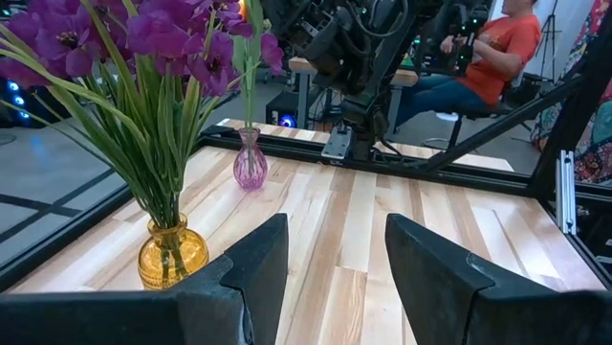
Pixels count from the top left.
[request] Depth reading at the surface at 464,233, in inches? Round it. Answer in a sentence.
[reply] In this image, the depth of the surface at 464,233 is roughly 20 in.
[request] Depth reading at the surface at 507,74, in inches? Round it. Answer in a sentence.
[reply] In this image, the depth of the surface at 507,74 is roughly 81 in.
[request] Depth reading at the surface at 452,87, in inches? Round it. Answer in a sentence.
[reply] In this image, the depth of the surface at 452,87 is roughly 89 in.
[request] Depth reading at the surface at 309,27, in inches? Round it. Answer in a sentence.
[reply] In this image, the depth of the surface at 309,27 is roughly 16 in.
[request] Depth reading at the surface at 10,173, in inches? Round it. Answer in a sentence.
[reply] In this image, the depth of the surface at 10,173 is roughly 82 in.
[request] Depth reading at the surface at 207,170, in inches? Round it. Answer in a sentence.
[reply] In this image, the depth of the surface at 207,170 is roughly 25 in.
[request] Camera-to-surface at 570,87 range, in inches? Round it. Answer in a sentence.
[reply] The depth at the surface at 570,87 is 20 in.
[request] In three-dimensional space, how far apart are the surface at 10,173 and the surface at 452,87, in inches? Round it. Answer in a sentence.
[reply] The surface at 10,173 and the surface at 452,87 are 124 in apart.
